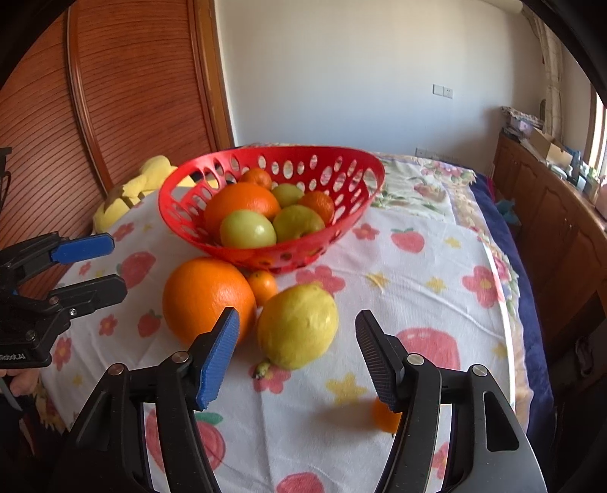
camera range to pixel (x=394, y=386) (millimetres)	65
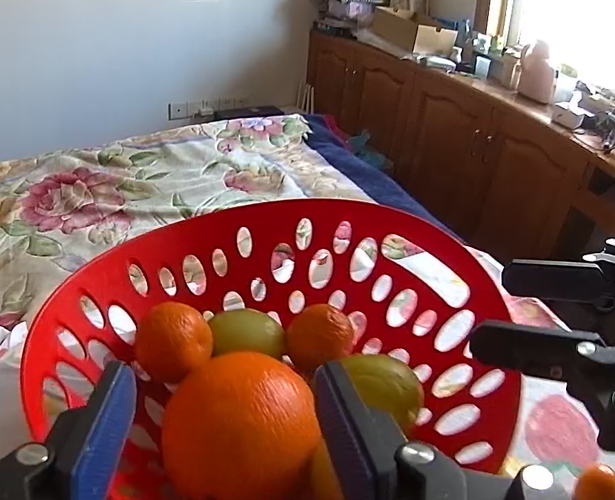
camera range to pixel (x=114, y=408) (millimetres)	88
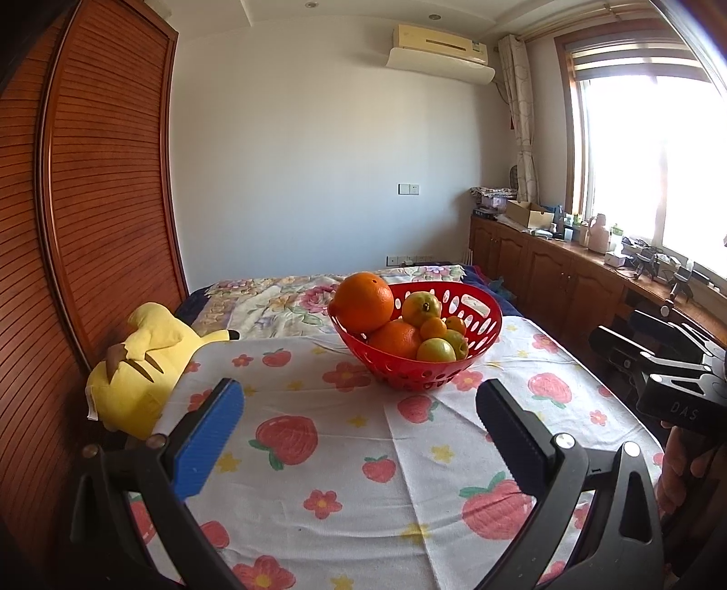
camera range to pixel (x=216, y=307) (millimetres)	1111
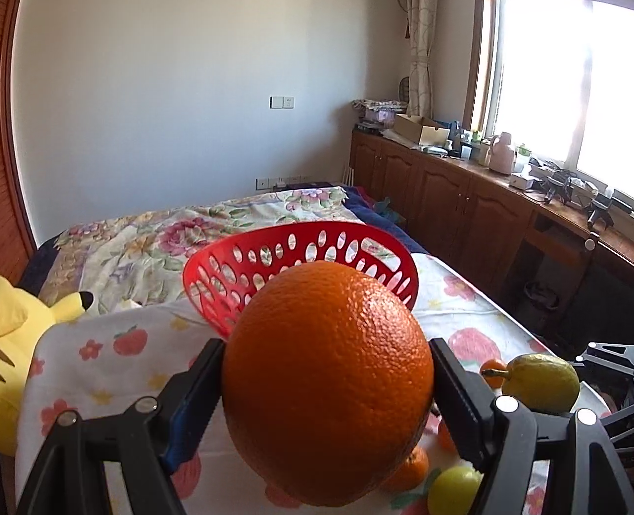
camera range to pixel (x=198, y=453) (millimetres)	215
